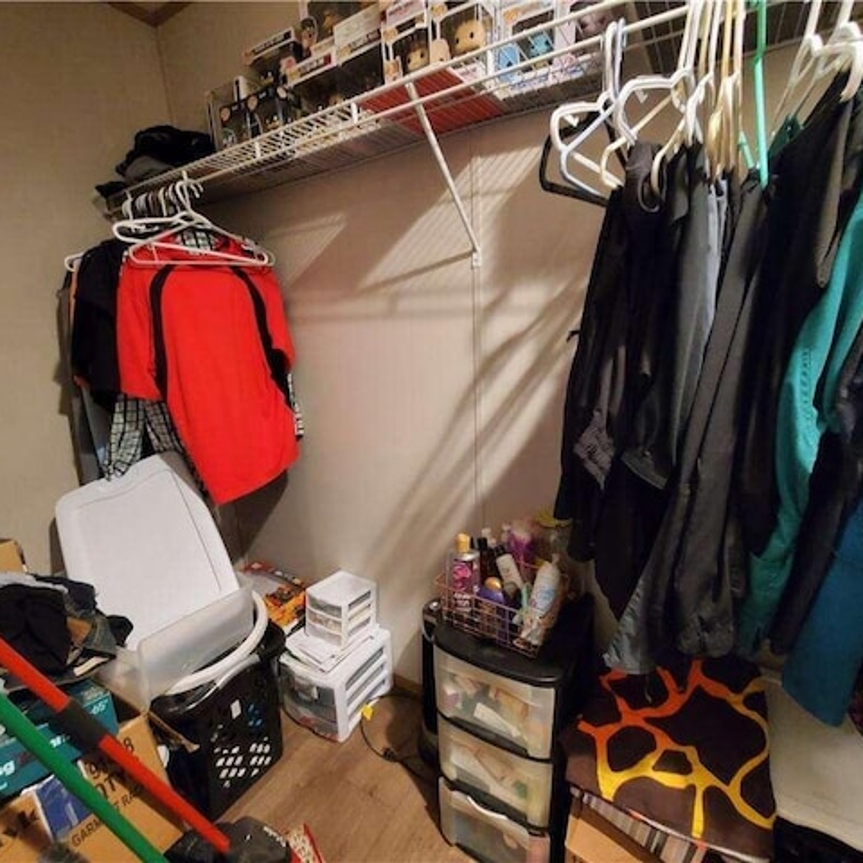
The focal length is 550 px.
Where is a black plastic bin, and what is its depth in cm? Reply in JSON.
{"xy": [227, 730], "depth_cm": 112.4}
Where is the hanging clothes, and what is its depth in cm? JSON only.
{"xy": [845, 293], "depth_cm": 56.1}
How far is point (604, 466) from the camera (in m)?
0.73
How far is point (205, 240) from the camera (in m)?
1.25
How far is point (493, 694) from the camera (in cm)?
97.7
